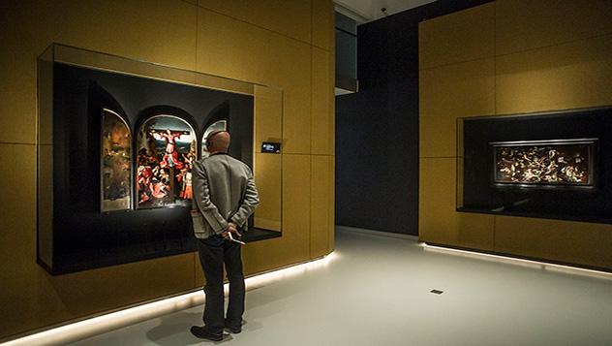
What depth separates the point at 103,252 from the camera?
3.22 meters

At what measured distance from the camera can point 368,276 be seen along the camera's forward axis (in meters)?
4.87

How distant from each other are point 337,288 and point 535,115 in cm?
382

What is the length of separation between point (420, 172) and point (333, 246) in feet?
6.76

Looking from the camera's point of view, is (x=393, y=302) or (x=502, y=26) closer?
(x=393, y=302)

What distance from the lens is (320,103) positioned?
5.57 meters

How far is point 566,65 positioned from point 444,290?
3.52 metres

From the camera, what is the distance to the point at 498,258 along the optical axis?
5.77 metres

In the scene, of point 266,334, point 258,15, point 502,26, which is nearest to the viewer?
point 266,334

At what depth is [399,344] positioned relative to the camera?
2.98m

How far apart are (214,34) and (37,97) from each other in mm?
1874

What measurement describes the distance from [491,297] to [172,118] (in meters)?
3.69

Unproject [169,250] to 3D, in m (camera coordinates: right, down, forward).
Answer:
(-1.19, 0.68, 3.42)

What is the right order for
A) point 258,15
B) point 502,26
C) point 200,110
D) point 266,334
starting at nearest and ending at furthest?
point 266,334, point 200,110, point 258,15, point 502,26

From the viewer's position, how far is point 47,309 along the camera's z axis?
10.3 feet

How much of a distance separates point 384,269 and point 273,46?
324 centimetres

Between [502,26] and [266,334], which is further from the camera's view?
[502,26]

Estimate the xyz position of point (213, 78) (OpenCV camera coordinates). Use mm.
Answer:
(-900, -923, 3803)

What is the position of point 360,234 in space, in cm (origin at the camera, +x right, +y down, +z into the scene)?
(112, 125, 798)

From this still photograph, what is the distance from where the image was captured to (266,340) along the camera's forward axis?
3027mm

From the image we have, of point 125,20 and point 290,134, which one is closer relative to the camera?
point 125,20

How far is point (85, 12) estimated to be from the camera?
332cm

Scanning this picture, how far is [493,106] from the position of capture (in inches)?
233
